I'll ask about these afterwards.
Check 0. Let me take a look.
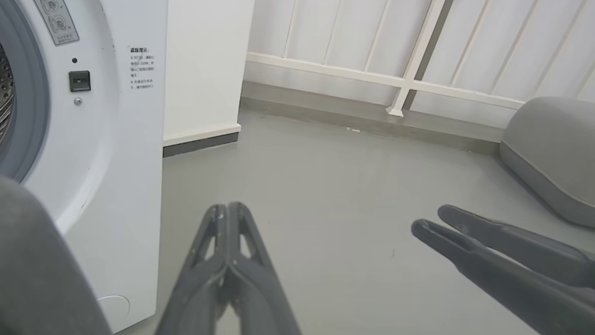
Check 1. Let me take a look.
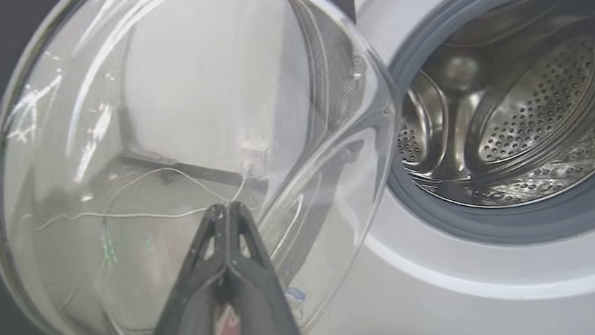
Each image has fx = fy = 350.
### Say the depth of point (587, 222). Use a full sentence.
From the viewpoint of this photo, point (587, 222) is 1.6 ft away.

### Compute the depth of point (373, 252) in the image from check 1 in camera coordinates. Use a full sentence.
Looking through the camera, point (373, 252) in the image from check 1 is about 1.8 ft away.

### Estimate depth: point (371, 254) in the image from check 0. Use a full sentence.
Point (371, 254) in the image from check 0 lies at roughly 3.2 ft from the camera.

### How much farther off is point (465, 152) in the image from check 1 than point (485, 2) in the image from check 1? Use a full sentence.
The distance from the camera to point (465, 152) in the image from check 1 exceeds that to point (485, 2) in the image from check 1 by 1.5 ft.

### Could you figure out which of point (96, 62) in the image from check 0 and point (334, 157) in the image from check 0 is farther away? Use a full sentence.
Looking at point (96, 62) in the image from check 0 and point (334, 157) in the image from check 0, the one further back is point (334, 157) in the image from check 0.

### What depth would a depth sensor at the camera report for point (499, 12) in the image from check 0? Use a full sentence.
Point (499, 12) in the image from check 0 sits 5.0 ft from the camera.

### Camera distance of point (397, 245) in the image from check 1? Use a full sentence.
The depth of point (397, 245) in the image from check 1 is 1.8 ft.

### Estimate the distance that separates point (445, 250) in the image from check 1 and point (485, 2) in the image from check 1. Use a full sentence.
As the crow flies, point (445, 250) in the image from check 1 to point (485, 2) in the image from check 1 is 1.1 ft.

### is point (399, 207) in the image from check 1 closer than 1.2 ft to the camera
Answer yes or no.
No

